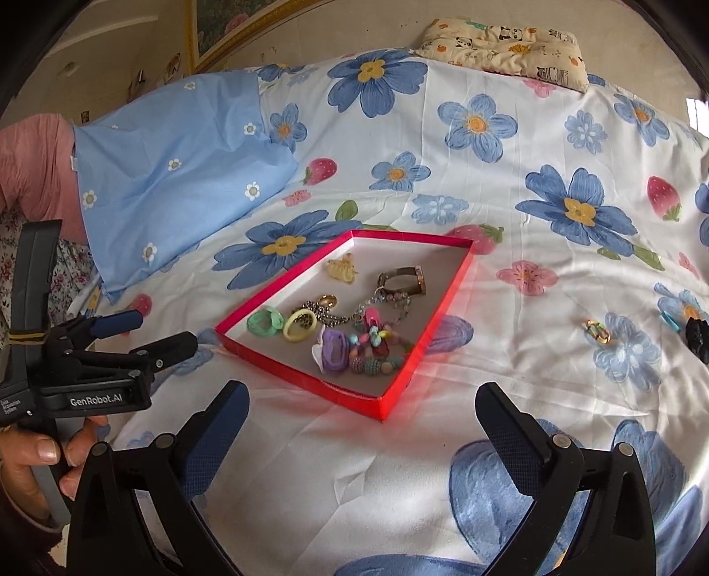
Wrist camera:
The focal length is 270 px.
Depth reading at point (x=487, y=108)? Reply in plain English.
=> Point (x=487, y=108) sits about 17.7 inches away.
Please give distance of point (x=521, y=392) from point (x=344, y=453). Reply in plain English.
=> Approximately 5.4 inches.
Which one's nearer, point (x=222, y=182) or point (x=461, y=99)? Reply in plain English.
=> Point (x=461, y=99), by the look of it.
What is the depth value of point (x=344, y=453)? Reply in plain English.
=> That's 5.8 inches.
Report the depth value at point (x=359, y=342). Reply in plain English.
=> Approximately 9.6 inches.
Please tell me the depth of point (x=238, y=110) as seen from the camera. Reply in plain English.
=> It's about 26.8 inches away.
